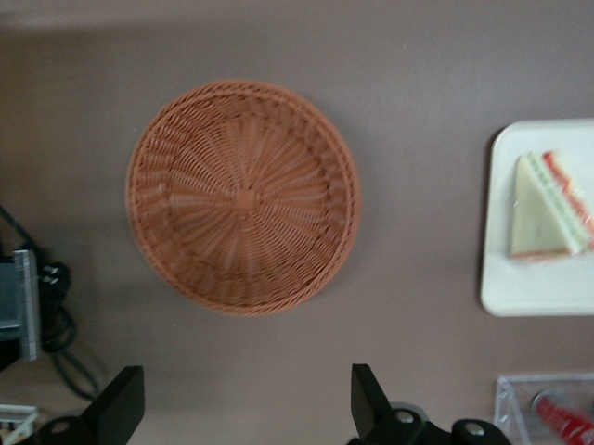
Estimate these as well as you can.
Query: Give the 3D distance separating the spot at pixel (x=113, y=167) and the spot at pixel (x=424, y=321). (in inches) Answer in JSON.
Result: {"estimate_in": 20}
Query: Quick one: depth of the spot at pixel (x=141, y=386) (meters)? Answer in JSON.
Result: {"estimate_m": 0.14}
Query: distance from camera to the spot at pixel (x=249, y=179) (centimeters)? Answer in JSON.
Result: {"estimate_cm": 48}
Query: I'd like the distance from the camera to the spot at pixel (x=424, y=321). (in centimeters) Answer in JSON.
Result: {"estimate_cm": 53}
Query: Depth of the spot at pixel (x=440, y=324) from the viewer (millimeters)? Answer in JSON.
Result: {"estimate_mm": 529}
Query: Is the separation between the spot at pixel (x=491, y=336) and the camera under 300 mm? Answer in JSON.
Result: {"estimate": false}
